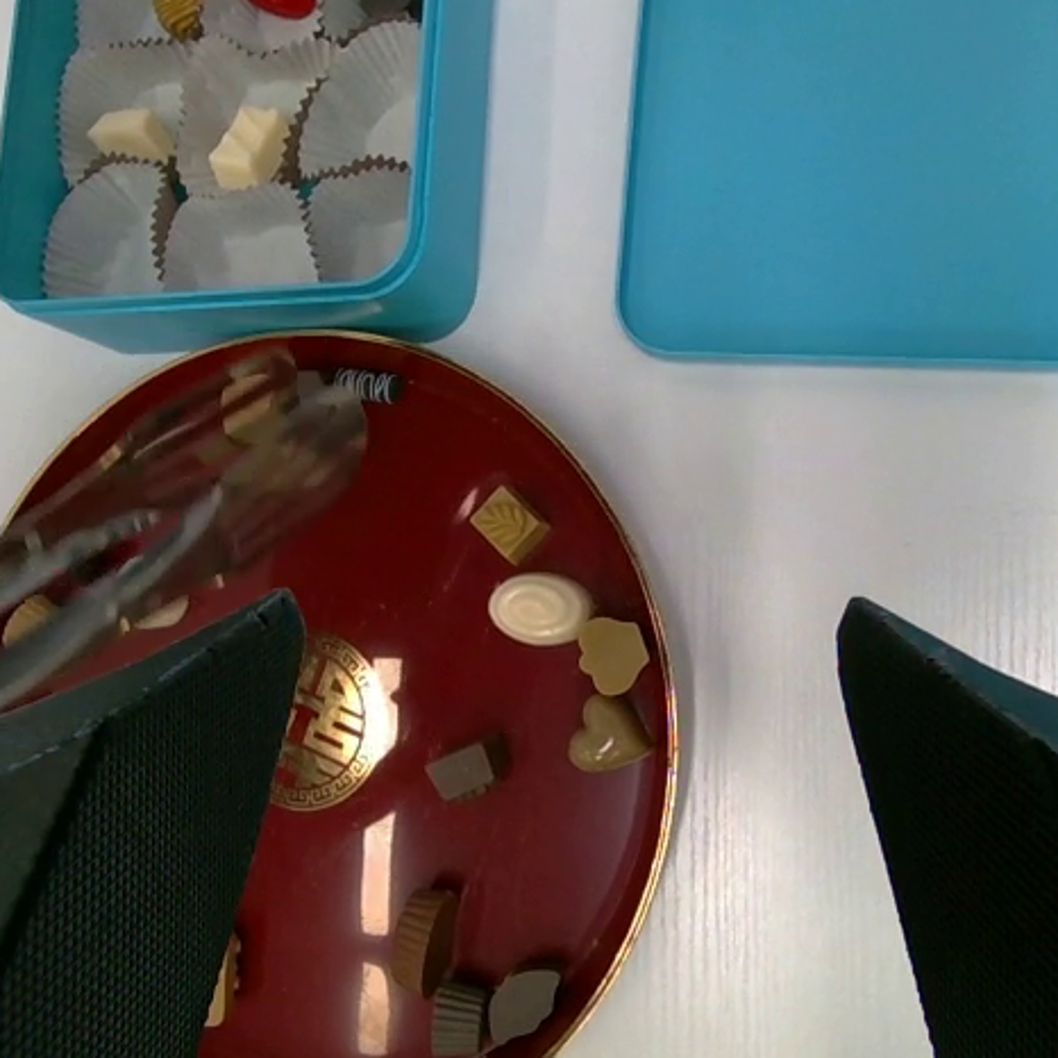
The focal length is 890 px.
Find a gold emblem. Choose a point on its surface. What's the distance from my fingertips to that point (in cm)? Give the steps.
Where the fingertips would meet: at (565, 619), depth: about 14.9 cm
Gold emblem: at (334, 745), depth: about 34.6 cm
Ahead = object depth - fingertip depth = 34.6 - 14.9 = 19.7 cm
Right of the fingertips: about -9.4 cm
Down from the fingertips: about 7.3 cm
Total distance = sqrt(ahead^2 + right^2 + down^2) = sqrt(19.7^2 + (-9.4)^2 + 7.3^2) = 23.0 cm
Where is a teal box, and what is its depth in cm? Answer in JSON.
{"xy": [421, 298], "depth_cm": 32.5}
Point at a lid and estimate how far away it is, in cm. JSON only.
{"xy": [893, 162], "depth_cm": 32.6}
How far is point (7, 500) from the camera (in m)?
0.402
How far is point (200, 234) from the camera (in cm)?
37.4
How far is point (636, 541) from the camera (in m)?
0.332
